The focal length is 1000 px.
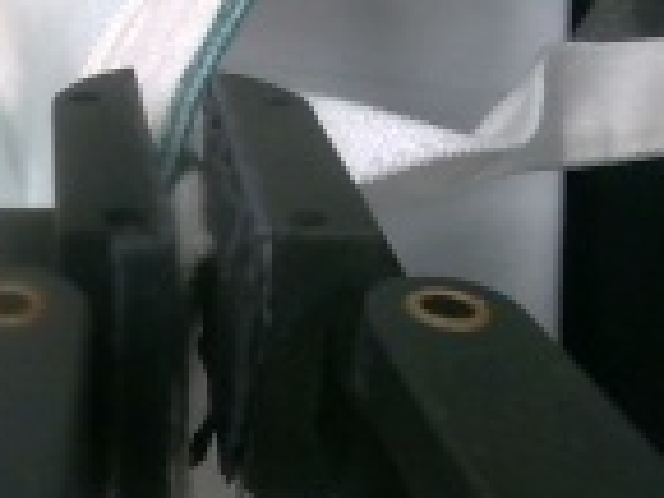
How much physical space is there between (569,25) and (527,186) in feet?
0.178

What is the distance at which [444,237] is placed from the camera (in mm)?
241

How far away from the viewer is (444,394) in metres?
0.071

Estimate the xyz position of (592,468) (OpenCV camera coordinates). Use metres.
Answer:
(0.015, 0.013, 0.066)

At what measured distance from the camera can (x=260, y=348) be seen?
85mm

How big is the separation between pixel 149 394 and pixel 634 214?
1.074 ft

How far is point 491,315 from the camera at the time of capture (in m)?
0.082

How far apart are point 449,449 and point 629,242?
33.1 cm

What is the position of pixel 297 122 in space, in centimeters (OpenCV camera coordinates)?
(-0.4, -1.3, 10.6)

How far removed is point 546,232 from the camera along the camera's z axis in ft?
0.803

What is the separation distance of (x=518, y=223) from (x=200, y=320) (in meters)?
0.155

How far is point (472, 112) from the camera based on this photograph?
0.261m

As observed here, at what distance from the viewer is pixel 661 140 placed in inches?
8.07

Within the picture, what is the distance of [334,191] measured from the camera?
3.60 inches

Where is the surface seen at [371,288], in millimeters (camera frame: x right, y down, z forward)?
(3, 3, 84)

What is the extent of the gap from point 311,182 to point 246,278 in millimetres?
11

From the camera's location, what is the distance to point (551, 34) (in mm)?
276
